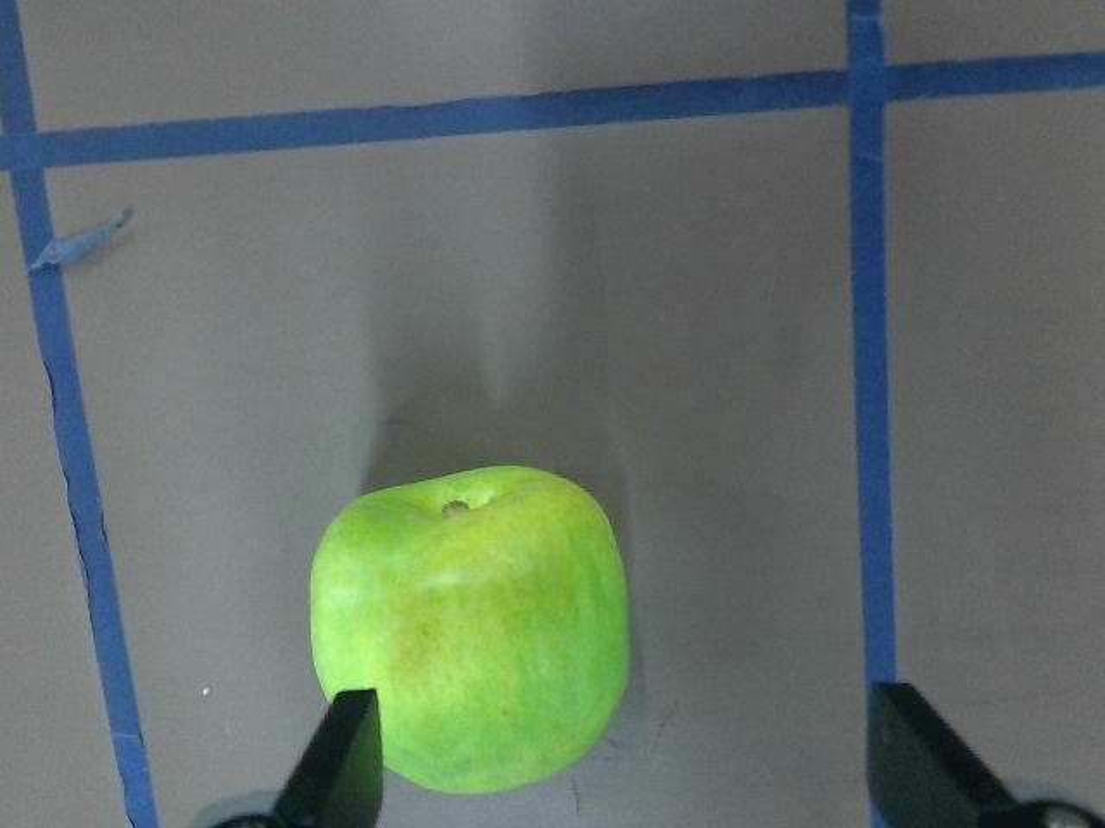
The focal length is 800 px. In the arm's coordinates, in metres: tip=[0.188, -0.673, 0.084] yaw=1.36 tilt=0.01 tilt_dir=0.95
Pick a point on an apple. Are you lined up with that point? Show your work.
Apple: at (439, 628)
Where the gripper would land: (606, 627)
Error right in the picture ≈ -0.040 m
Error up in the picture ≈ 0.006 m
Picture right, in the arm's axes = (cos(yaw), sin(yaw)) = (cos(1.36), sin(1.36)) = (0.209, 0.978)
Picture up, in the arm's axes = (-sin(yaw), cos(yaw)) = (-0.978, 0.209)
Move = error right × picture right + error up × picture up = -0.040 × (0.209, 0.978) + 0.006 × (-0.978, 0.209) = (-0.014, -0.038) m
Target = tip + move = (0.188, -0.673) + (-0.014, -0.038) = (0.174, -0.711) m
Distance to move = √((-0.014)² + (-0.038)²) = 0.040 m
Lined up (within 0.02 m)? 0.040 ≥ 0.02, so no
